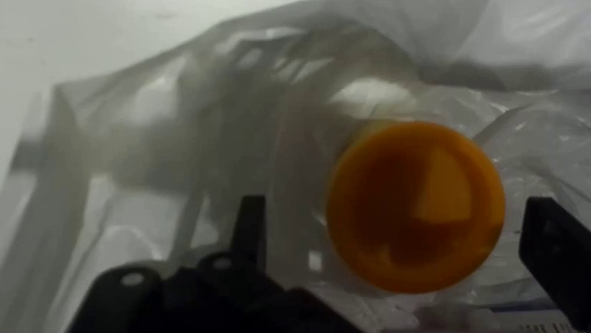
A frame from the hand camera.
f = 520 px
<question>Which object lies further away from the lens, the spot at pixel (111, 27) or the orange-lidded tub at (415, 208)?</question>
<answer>The spot at pixel (111, 27).</answer>
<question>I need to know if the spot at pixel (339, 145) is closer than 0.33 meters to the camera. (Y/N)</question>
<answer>Y.</answer>
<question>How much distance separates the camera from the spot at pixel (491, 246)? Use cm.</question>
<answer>14.8 centimeters.</answer>
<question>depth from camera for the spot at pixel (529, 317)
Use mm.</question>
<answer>187 millimeters.</answer>
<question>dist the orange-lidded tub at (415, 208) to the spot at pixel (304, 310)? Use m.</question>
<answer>0.065 meters.</answer>
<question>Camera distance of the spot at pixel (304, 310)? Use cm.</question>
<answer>9.4 centimeters.</answer>
